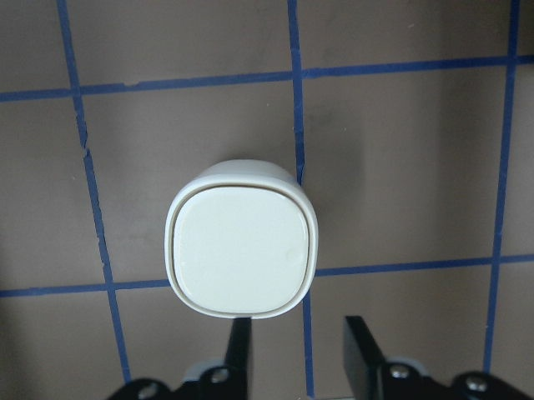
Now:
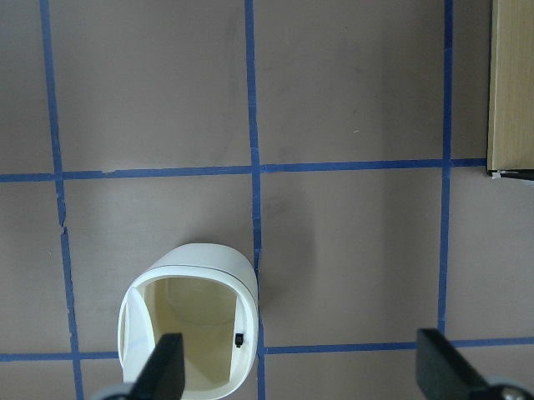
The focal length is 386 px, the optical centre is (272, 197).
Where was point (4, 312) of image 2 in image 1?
[30, 245]
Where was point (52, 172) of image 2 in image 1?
[68, 87]
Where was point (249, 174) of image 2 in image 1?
[290, 81]
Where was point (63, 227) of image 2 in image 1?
[86, 149]
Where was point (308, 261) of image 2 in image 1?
[355, 177]
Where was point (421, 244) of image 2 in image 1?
[479, 154]
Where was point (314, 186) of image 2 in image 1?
[362, 92]
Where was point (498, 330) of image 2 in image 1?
out of view
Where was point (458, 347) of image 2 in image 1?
[517, 263]
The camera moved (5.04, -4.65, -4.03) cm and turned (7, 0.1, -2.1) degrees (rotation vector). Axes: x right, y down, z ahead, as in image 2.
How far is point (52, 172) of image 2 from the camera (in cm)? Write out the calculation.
Same point in image 1: (68, 87)
Lens distortion: small
With the camera's turn undone = (68, 87) rotated by (-7, -0.1, 2.1) degrees = (76, 129)
Parallax in y = 129 - 172 = -43 px
Pixels from centre = 129 - 197 = -68 px
Depth = (focal length * move down - pixels from centre * move ahead) / parallax = (386 * (-4.65) - (-68) * (-4.03)) / (-43) = (-1794.9 - 274.04) / (-43) = -2068.94 / (-43) = 48.1 cm
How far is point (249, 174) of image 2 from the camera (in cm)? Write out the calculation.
Same point in image 1: (290, 81)
Lens distortion: small
With the camera's turn undone = (290, 81) rotated by (-7, -0.1, 2.1) degrees = (292, 132)
Parallax in x = 292 - 249 = 43 px
Pixels from centre = 292 - 272 = 20 px
Depth = (focal length * move right - pixels from centre * move ahead) / parallax = (386 * 5.04 - 20 * (-4.03)) / 43 = (1945.44 - (-80.6)) / 43 = 2026.04 / 43 = 47.1 cm
